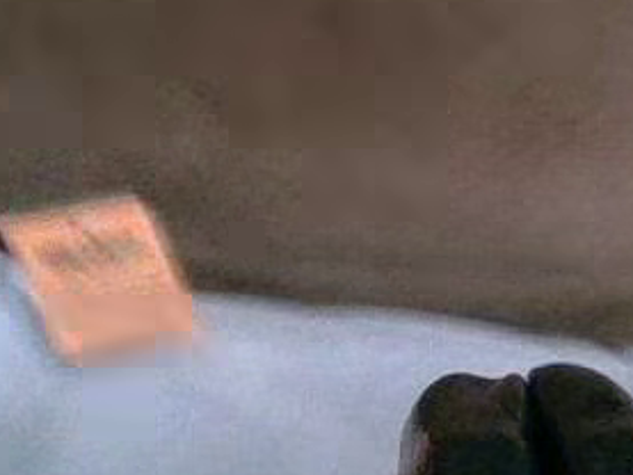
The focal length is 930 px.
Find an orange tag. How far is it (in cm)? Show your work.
Position in the image: (106, 279)
Endpoints: (39, 303), (166, 245)
Size in pixels = sqrt((166 - 39)^2 + (303 - 245)^2) = 140 px
Real size ≈ 4.0 cm
Distance from the camera = focal length * real size / size in pixels = 930 * 4.0 / 140 = 26.6 cm
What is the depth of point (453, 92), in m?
0.35
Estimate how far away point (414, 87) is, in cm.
34.4
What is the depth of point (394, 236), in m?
0.34
